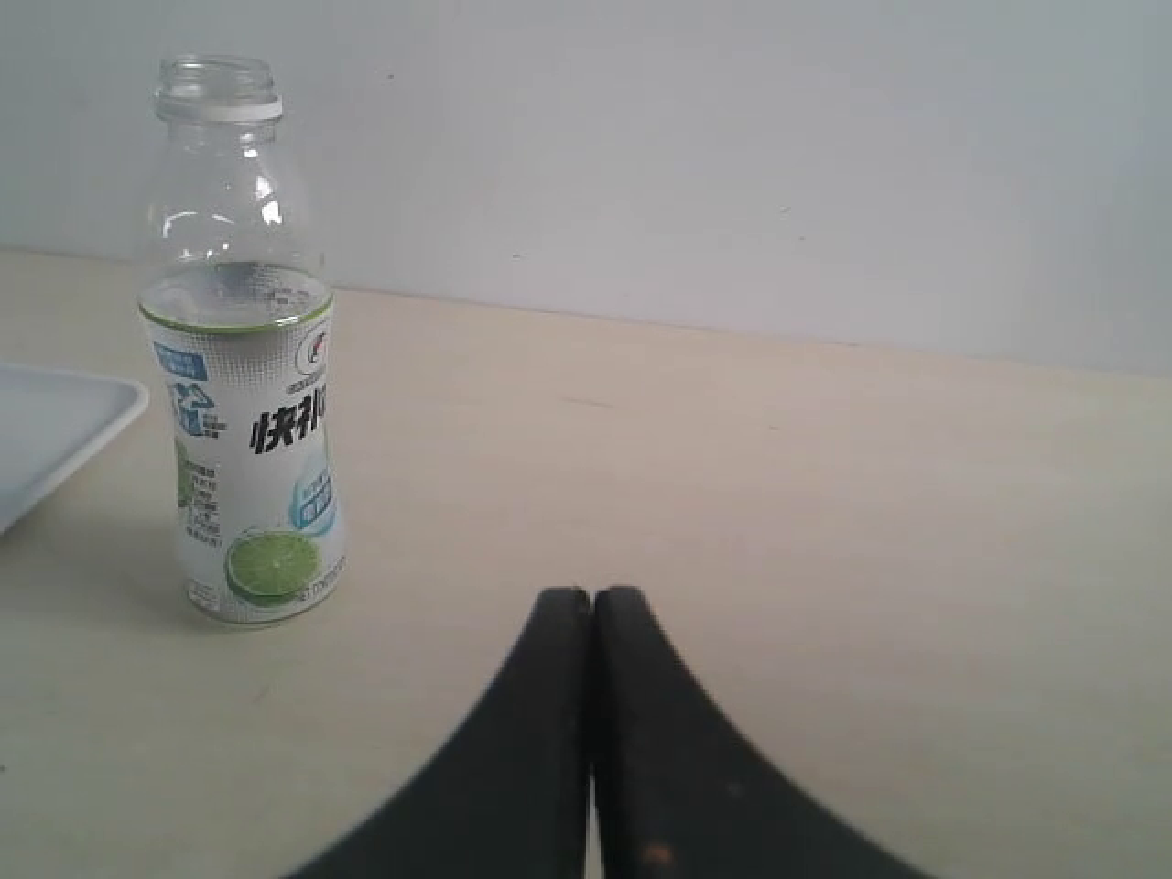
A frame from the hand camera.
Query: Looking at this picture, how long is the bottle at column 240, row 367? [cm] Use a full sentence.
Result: Tip to tip, the bottle at column 240, row 367 measures about 22.5 centimeters.
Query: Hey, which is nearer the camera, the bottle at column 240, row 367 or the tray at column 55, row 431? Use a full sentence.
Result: Looking at the bottle at column 240, row 367 and the tray at column 55, row 431, the camera sits closer to the bottle.
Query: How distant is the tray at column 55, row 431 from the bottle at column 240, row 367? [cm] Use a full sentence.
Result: The 3D distance between the bottle at column 240, row 367 and the tray at column 55, row 431 comes to 24.4 centimeters.
